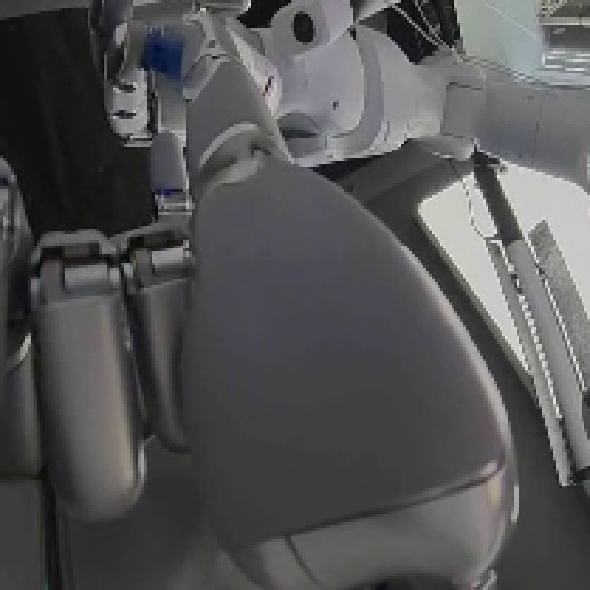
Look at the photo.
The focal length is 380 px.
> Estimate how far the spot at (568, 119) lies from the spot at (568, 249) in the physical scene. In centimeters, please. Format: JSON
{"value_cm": 33.2}
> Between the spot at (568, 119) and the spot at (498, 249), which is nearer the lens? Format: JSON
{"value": "spot at (568, 119)"}
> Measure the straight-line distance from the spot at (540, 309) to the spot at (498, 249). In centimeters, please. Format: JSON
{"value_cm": 14.7}
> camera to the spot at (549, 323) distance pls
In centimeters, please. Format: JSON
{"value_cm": 61.4}
